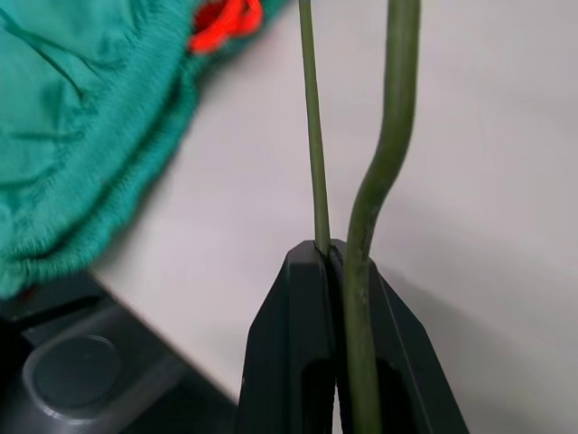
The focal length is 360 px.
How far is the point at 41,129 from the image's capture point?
15.7 centimetres

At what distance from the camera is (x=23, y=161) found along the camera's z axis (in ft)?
0.52

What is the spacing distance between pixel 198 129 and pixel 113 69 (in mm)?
46

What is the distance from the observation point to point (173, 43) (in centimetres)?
15.9

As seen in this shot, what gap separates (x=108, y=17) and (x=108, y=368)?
25.1cm

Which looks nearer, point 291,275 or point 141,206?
point 291,275

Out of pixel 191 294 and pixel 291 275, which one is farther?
pixel 191 294

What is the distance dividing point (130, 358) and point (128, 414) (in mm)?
42

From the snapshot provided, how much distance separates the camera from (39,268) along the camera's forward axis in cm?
14.8

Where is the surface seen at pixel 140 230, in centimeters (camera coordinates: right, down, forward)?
(-6.6, 0.6, 16.3)

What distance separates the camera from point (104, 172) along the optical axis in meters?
0.16

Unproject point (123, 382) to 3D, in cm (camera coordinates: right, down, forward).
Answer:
(-12.7, 13.0, 28.0)

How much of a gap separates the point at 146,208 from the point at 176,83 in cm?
6.0

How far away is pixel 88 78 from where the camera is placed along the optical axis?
0.16 meters

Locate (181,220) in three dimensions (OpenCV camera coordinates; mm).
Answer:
(-46, 1, 160)

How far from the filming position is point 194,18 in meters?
0.16

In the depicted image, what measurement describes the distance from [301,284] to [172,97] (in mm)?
132

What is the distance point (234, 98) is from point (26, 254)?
11.3 cm

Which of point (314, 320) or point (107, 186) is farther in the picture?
point (107, 186)

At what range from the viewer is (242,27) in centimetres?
16.2

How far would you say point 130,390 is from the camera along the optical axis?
0.915 ft
